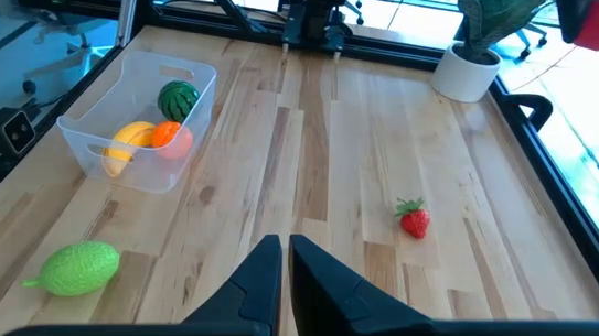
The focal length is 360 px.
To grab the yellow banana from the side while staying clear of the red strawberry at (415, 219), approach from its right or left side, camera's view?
Left
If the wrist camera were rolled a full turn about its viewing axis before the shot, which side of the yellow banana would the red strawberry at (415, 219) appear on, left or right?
Right
